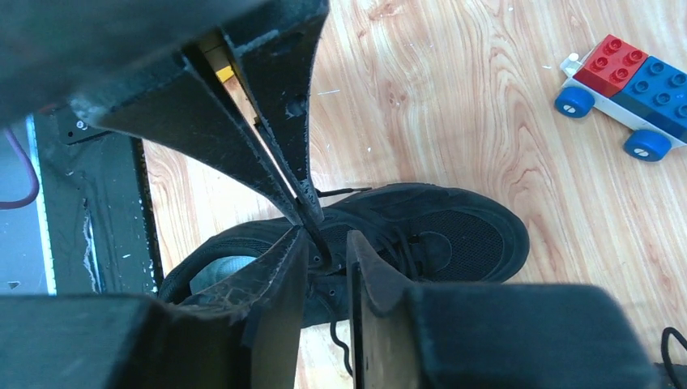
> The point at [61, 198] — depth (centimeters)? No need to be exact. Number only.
38
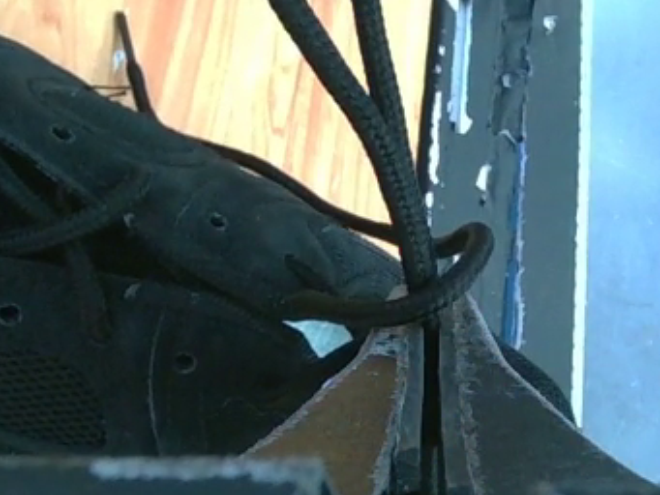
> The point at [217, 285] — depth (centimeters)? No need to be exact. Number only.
16
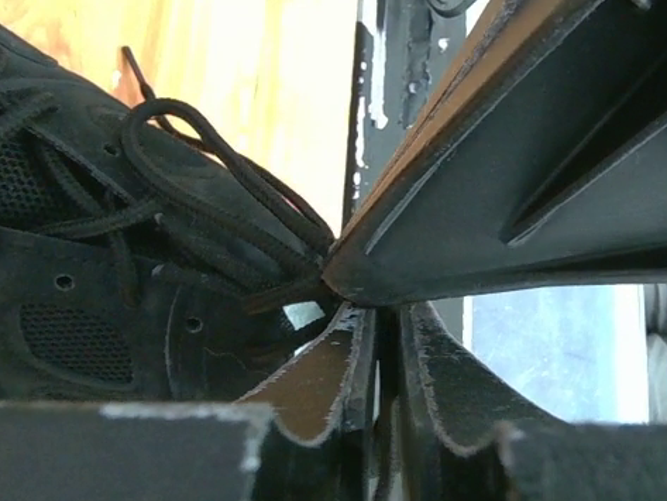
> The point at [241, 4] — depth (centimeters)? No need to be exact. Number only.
30
